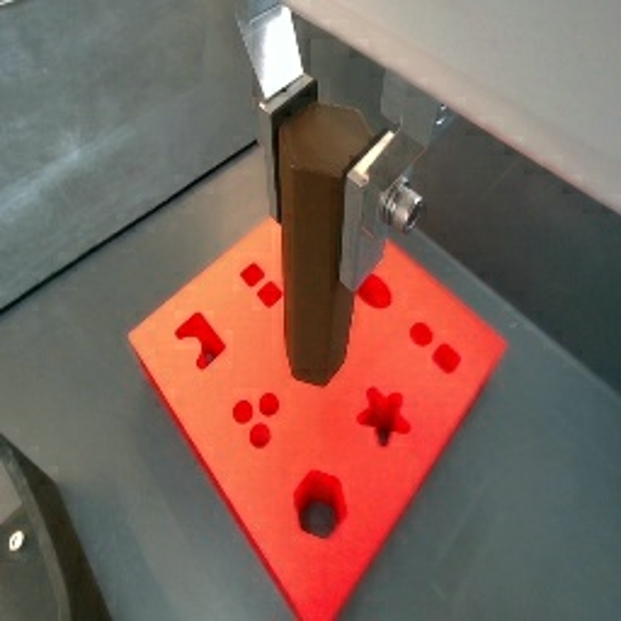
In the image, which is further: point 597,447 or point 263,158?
point 263,158

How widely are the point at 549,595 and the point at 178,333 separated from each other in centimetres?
32.4

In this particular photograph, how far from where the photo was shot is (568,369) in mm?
364

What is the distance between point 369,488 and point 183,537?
0.148 m

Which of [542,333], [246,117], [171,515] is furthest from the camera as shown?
[246,117]

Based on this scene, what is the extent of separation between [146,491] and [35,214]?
0.866 feet

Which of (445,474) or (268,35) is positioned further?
(445,474)

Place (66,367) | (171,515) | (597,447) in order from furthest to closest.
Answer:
(66,367) → (597,447) → (171,515)

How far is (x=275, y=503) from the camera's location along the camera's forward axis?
0.256 metres

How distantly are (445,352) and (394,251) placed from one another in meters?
0.090

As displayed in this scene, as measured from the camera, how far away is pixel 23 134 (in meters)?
0.399

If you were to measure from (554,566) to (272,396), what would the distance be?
0.767 ft

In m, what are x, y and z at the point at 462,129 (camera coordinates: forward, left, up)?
(0.374, -0.158, 0.135)

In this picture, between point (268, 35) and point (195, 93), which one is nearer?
point (268, 35)

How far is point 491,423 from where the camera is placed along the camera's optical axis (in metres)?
0.337

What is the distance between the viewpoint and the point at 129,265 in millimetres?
422

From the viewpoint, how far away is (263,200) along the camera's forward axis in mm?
475

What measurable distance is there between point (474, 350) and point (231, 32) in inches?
17.10

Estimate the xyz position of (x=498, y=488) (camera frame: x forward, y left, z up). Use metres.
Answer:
(0.310, -0.161, -0.111)

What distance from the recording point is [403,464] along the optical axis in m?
0.269

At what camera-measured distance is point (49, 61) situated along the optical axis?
0.413 m

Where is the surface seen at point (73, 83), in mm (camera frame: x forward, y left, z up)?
(423, 259, 192)

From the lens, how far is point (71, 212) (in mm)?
418
